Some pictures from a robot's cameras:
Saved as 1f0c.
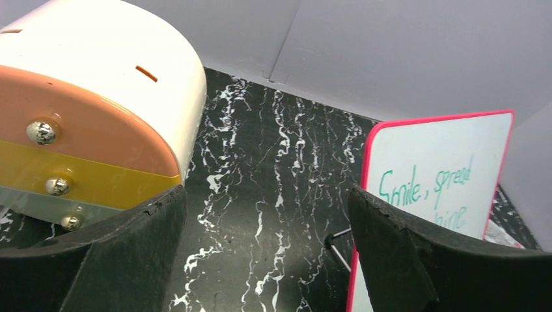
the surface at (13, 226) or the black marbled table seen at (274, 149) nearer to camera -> The surface at (13, 226)
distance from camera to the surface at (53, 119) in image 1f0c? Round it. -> 23 cm
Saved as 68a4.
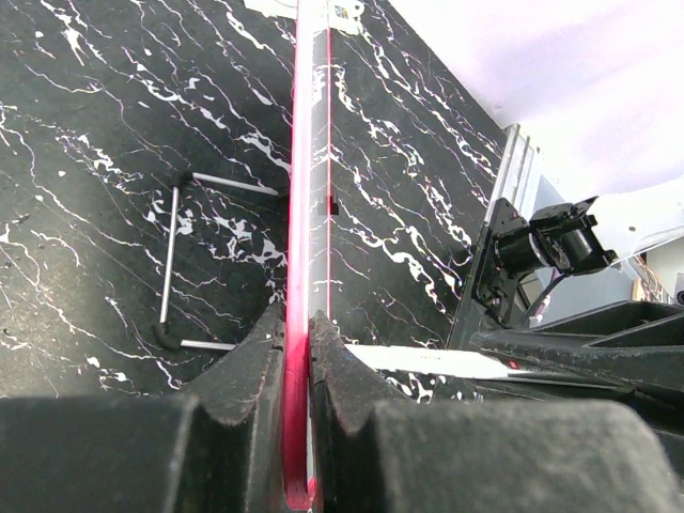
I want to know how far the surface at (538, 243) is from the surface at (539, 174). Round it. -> 26 cm
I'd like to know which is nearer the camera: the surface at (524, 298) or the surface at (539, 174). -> The surface at (524, 298)
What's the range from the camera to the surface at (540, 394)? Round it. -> 18 cm
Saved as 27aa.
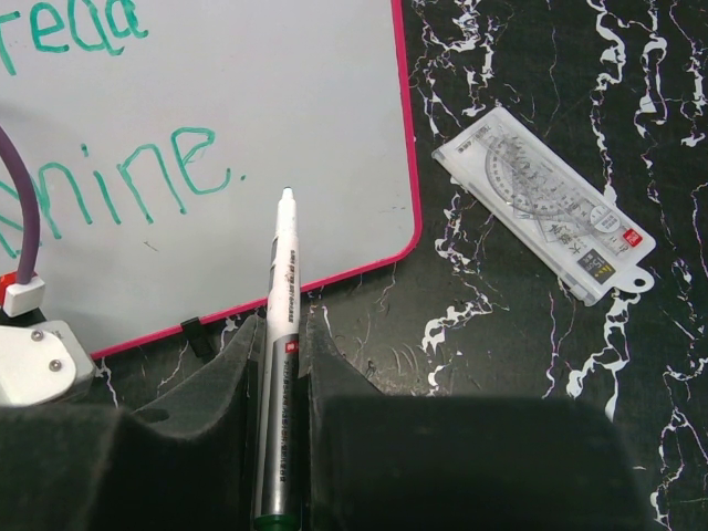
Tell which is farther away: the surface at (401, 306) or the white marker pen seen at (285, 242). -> The surface at (401, 306)
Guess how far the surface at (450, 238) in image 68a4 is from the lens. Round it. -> 62 cm
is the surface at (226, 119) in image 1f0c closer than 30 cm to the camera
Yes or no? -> No
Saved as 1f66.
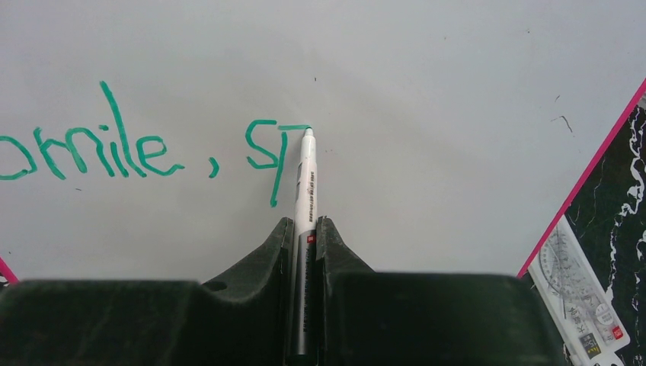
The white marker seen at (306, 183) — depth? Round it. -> 15 cm
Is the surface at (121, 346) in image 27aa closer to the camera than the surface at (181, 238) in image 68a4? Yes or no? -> Yes
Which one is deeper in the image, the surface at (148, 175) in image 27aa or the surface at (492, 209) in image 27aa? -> The surface at (492, 209) in image 27aa
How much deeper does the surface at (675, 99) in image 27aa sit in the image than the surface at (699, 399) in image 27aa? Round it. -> 10 cm
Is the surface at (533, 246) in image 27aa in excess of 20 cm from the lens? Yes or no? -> Yes
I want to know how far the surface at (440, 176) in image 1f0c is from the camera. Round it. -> 41 cm
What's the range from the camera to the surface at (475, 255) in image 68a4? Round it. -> 64 cm
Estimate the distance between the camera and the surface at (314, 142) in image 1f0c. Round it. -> 67 cm
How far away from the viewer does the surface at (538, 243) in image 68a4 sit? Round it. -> 62 cm
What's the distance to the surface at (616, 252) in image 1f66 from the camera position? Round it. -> 42 cm
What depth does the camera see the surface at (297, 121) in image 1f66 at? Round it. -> 19 cm
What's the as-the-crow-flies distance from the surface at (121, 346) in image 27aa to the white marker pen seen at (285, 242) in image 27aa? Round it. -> 22 cm
